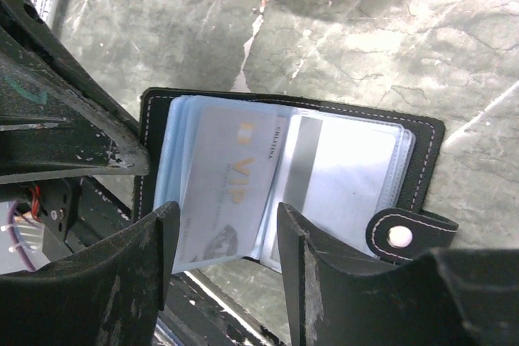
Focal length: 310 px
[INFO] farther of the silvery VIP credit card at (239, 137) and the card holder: The silvery VIP credit card.
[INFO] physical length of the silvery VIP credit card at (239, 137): 8.2 cm.
